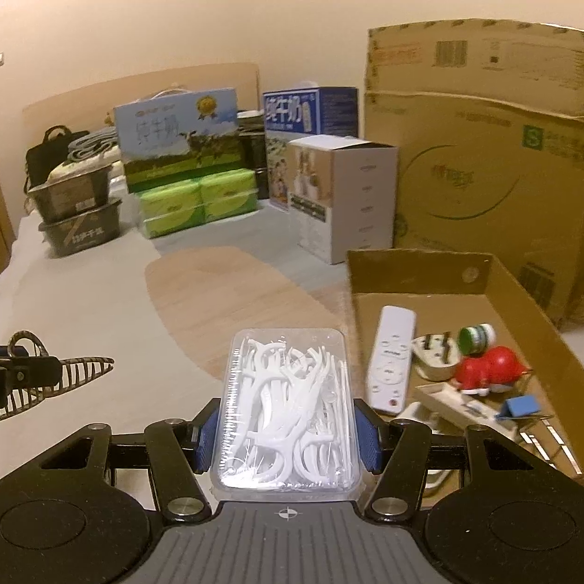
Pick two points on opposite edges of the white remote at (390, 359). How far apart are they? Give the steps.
Physical span ≈ 4.1 cm
Opposite edges: (370, 357), (411, 363)
Apparent span = √((411 − 370)² + (363 − 357)²) = 41 px
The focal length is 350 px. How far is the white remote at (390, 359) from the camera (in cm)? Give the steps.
Distance from the camera = focal length × physical span / apparent span = 350 × 4.1 / 41 = 35.0 cm
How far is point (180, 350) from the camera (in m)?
0.384
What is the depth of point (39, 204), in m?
0.589
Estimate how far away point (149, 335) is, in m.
0.409
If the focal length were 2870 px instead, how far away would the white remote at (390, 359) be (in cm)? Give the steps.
Distance from the camera = focal length × physical span / apparent span = 2870 × 4.1 / 41 = 287.0 cm
